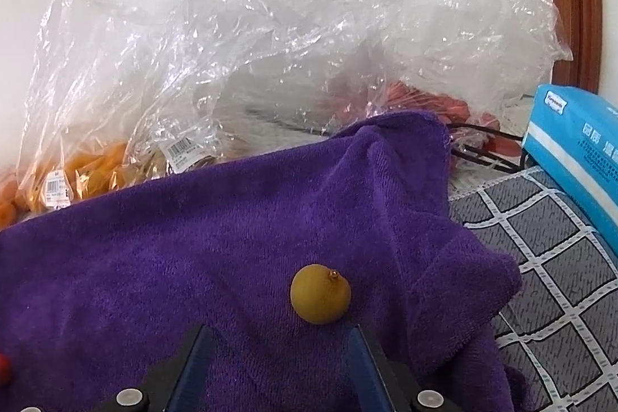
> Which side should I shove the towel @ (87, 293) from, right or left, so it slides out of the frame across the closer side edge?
Right
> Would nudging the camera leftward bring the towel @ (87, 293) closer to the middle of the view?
Yes
